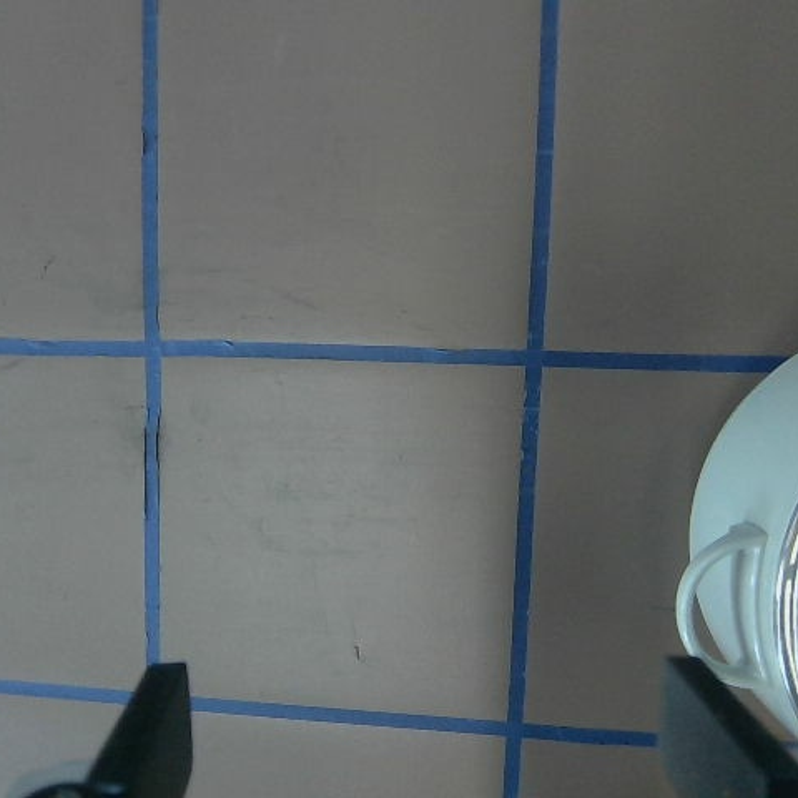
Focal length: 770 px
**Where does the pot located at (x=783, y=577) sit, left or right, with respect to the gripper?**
right

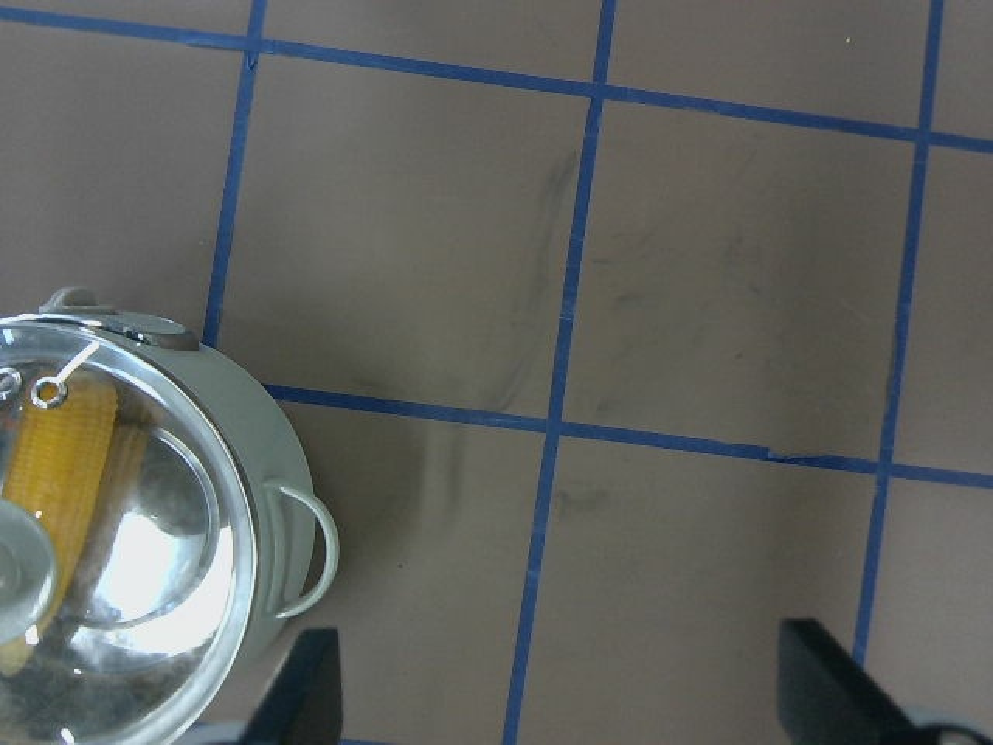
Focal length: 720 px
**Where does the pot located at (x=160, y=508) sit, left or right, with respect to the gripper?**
left

